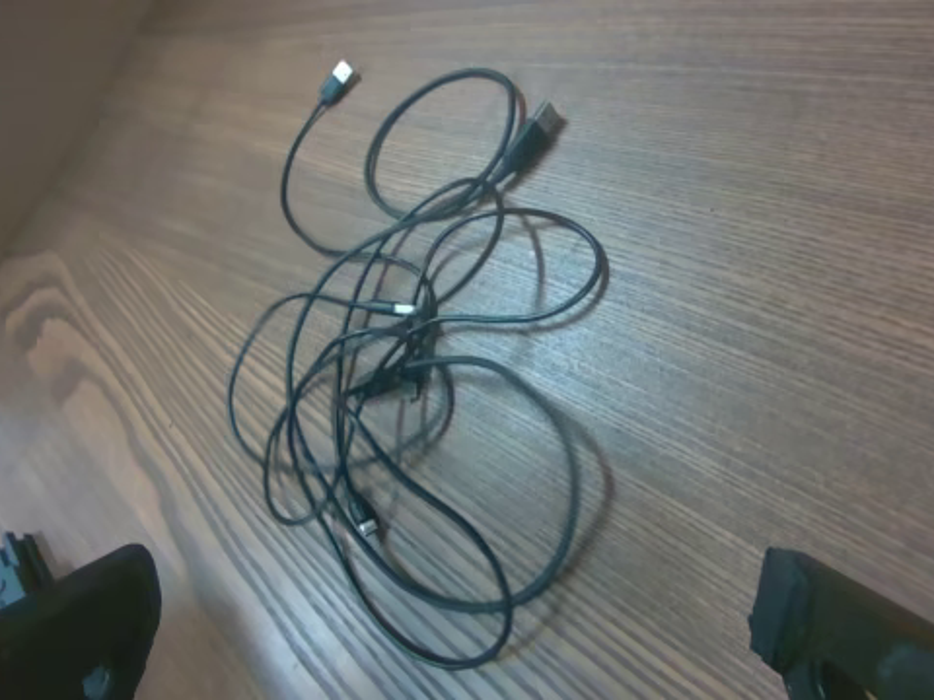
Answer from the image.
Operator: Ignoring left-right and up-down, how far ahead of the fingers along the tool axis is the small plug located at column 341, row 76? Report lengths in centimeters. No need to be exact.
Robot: 43 cm forward.
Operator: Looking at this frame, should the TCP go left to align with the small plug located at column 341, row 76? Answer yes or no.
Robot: Yes.
